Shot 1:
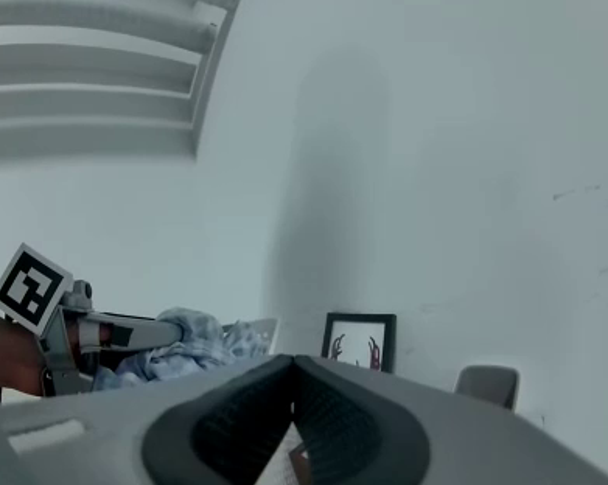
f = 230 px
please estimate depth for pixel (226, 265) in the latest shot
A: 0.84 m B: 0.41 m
A: 0.84 m

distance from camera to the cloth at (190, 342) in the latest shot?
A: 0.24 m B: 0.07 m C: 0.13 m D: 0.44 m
A: 0.24 m

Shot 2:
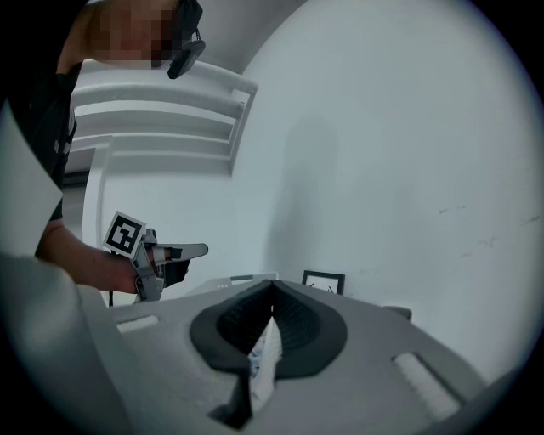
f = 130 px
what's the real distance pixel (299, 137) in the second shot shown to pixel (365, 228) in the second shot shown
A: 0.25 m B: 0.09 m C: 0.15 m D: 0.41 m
D: 0.41 m

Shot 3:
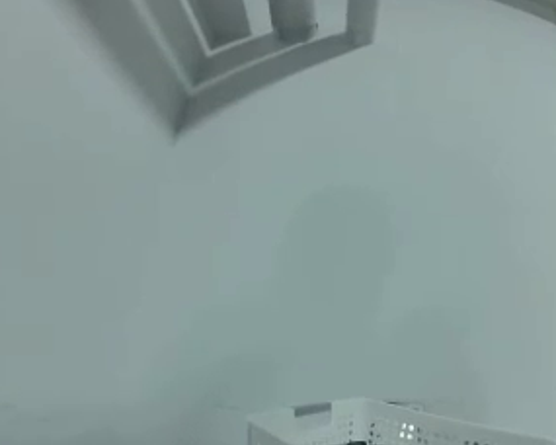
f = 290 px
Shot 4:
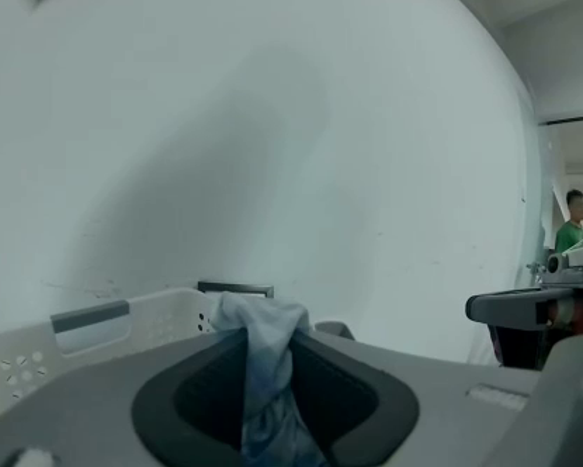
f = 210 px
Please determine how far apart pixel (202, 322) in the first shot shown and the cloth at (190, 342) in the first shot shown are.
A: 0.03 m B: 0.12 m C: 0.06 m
A: 0.03 m

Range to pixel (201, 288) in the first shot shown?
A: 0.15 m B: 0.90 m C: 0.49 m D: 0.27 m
B: 0.90 m

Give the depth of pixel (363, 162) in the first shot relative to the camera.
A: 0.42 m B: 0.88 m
A: 0.42 m

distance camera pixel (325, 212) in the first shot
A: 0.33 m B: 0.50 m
B: 0.50 m

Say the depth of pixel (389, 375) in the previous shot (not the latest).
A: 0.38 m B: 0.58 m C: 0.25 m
B: 0.58 m

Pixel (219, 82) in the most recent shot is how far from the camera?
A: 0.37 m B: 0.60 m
A: 0.37 m

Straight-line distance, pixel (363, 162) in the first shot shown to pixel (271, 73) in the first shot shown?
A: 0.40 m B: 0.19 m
A: 0.40 m

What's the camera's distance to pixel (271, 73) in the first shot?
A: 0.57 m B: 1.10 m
A: 0.57 m

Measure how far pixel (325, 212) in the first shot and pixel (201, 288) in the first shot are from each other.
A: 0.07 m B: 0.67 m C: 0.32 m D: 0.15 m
B: 0.67 m

